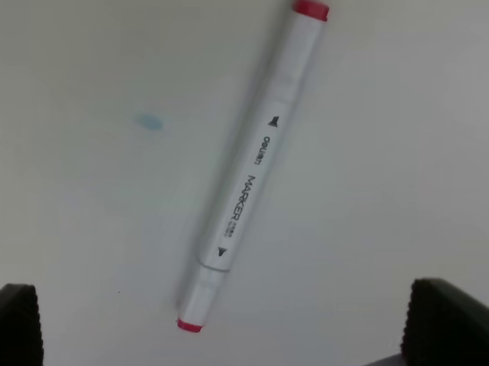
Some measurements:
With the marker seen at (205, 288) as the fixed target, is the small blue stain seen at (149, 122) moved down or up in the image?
down
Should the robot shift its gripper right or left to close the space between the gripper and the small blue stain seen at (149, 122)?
left
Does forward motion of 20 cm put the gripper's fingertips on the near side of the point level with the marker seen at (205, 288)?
no
